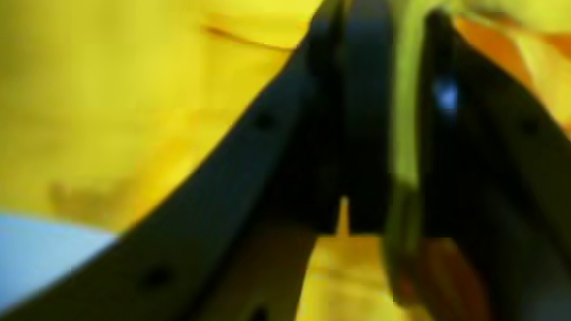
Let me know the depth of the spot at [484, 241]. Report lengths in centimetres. 7.9 centimetres
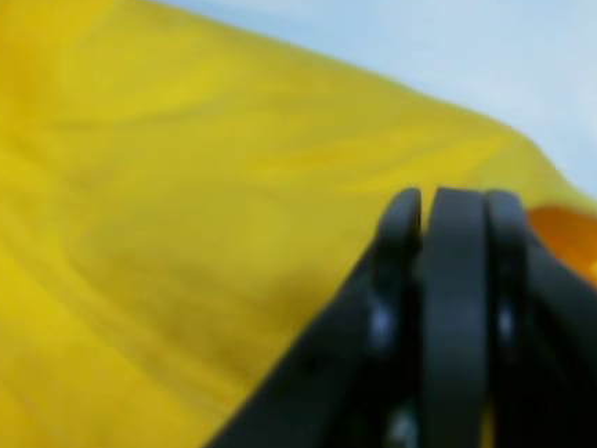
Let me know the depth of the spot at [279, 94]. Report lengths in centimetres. 21.0 centimetres
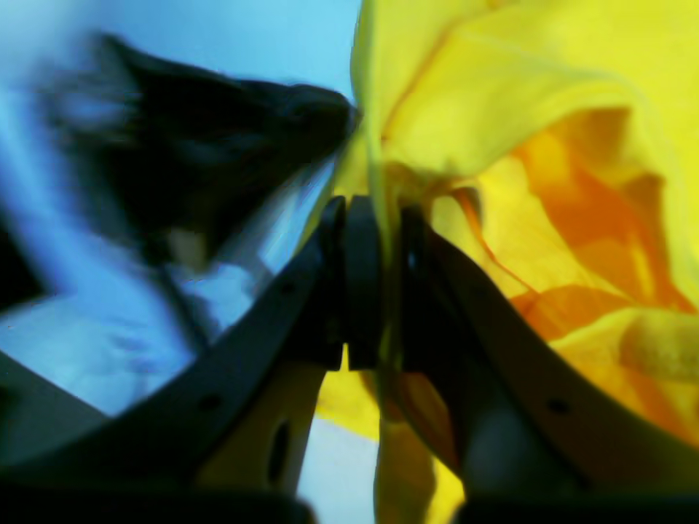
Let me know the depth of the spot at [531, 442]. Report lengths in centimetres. 5.1 centimetres
